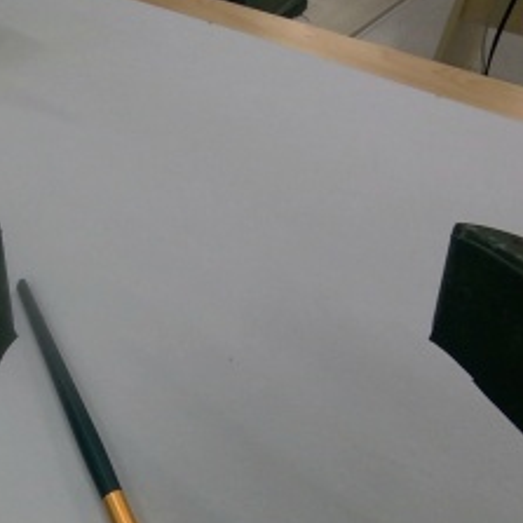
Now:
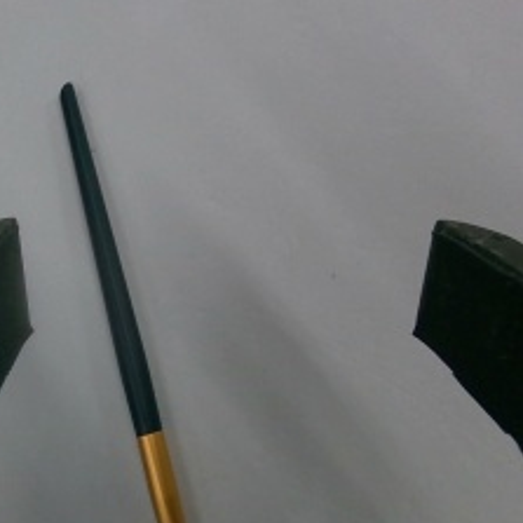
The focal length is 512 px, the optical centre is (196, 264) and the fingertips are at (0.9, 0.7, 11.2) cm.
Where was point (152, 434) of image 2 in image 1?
[118, 491]
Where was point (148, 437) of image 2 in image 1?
[115, 493]
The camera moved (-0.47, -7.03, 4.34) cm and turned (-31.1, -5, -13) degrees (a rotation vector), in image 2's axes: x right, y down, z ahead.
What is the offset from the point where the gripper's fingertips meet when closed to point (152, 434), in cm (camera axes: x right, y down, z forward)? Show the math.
Same point in image 1: (118, 491)
Lens distortion: small
With the camera's turn undone = (118, 491) rotated by (31.1, 5, 13) degrees = (153, 184)
Parallax in y = 184 − 434 = -250 px
Pixels from centre = 184 − 264 = -80 px
Depth = (focal length × move down − pixels from centre × move ahead) / parallax = (512 × (-7.03) − (-80) × 4.34) / (-250) = (-3599.36 − (-347.2)) / (-250) = -3252.16 / (-250) = 13.0 cm
Right of the camera = (x − centre x) × depth / focal length = (152 − 196) × 13.0 / 512 = -1.1 cm
Down from the camera = (y − centre y) × depth / focal length = (434 − 264) × 13.0 / 512 = 4.3 cm
Offset = (right, down, depth) − fingertips = (-1.1, 4.3, 13.0) − (0.9, 0.7, 11.2) = (-2.0, 3.6, 1.8) cm
Between the fingers? no
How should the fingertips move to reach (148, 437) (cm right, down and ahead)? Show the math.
Same point in image 1: (115, 493)
Lens distortion: small
With the camera's turn undone = (115, 493) rotated by (31.1, 5, 13) degrees = (150, 186)
Parallax in y = 186 − 437 = -251 px
Pixels from centre = 186 − 264 = -78 px
Depth = (focal length × move down − pixels from centre × move ahead) / parallax = (512 × (-7.03) − (-78) × 4.34) / (-251) = (-3599.36 − (-338.52)) / (-251) = -3260.84 / (-251) = 13.0 cm
Right of the camera = (x − centre x) × depth / focal length = (148 − 196) × 13.0 / 512 = -1.2 cm
Down from the camera = (y − centre y) × depth / focal length = (437 − 264) × 13.0 / 512 = 4.4 cm
Offset = (right, down, depth) − fingertips = (-1.2, 4.4, 13.0) − (0.9, 0.7, 11.2) = (-2.1, 3.7, 1.8) cm
Between the fingers? no
